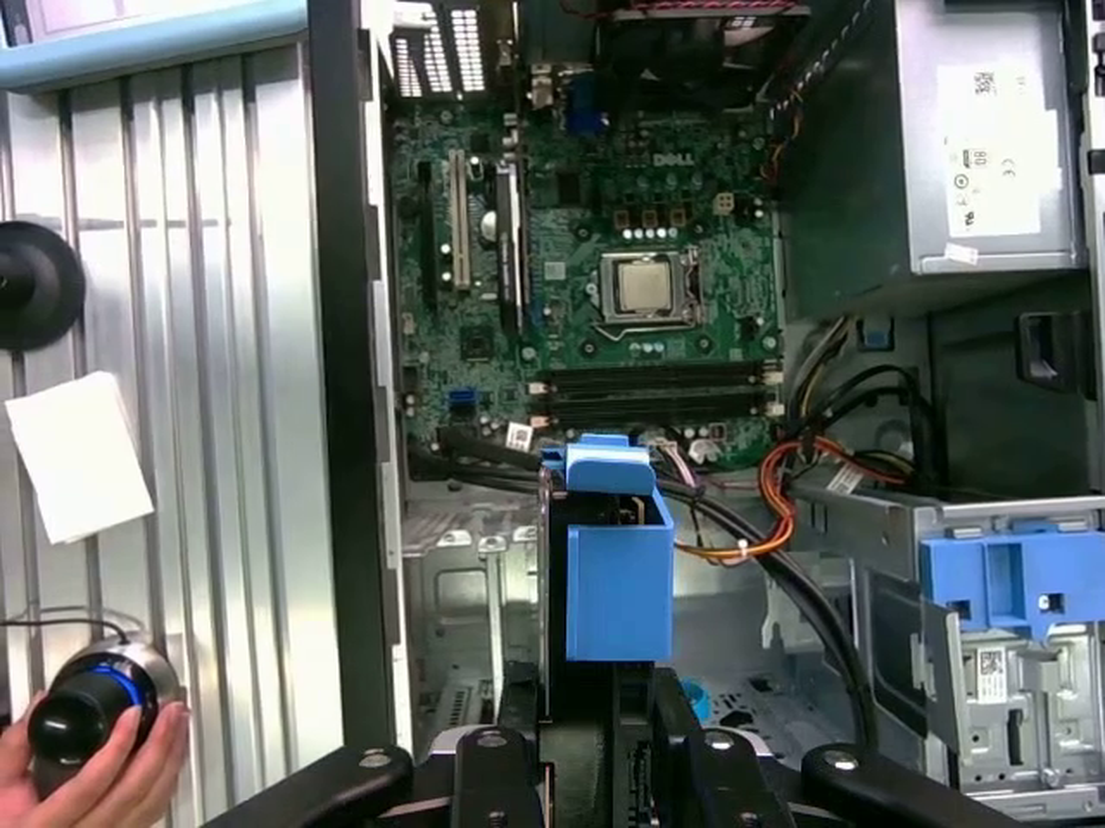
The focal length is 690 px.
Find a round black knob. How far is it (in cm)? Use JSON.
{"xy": [75, 720], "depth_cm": 38.8}
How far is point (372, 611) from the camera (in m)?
0.277
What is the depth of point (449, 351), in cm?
43.3
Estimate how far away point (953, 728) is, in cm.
27.2
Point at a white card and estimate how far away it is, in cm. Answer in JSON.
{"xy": [71, 430], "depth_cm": 43.6}
